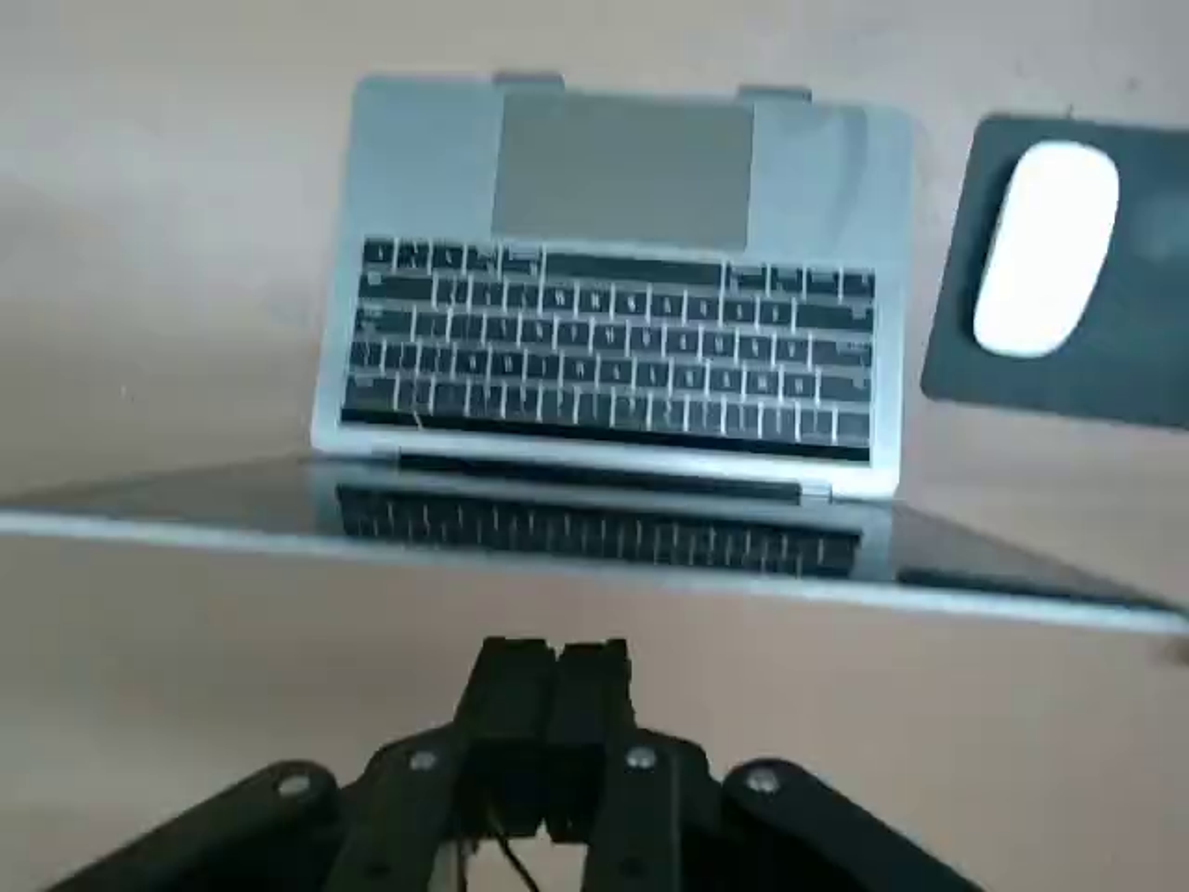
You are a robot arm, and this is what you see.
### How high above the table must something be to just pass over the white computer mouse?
25 millimetres

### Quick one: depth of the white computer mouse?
390 millimetres

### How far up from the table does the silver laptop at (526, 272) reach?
88 millimetres

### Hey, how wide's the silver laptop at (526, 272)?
204 millimetres

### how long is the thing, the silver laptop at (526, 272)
302 millimetres

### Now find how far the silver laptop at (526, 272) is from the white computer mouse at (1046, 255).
284 millimetres

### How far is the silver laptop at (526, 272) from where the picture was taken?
381 millimetres

